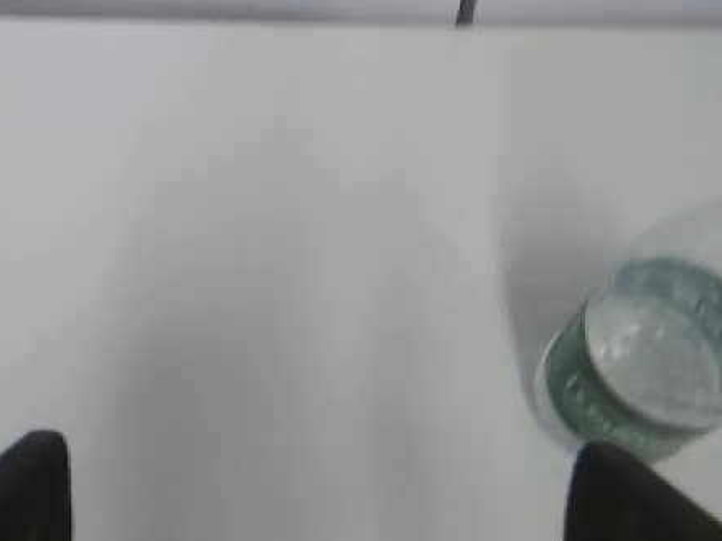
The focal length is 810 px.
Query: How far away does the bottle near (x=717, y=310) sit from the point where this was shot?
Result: 9.1 in
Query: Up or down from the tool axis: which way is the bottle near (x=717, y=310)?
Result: down
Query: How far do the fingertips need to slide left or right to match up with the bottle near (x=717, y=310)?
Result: 4.4 in to the right
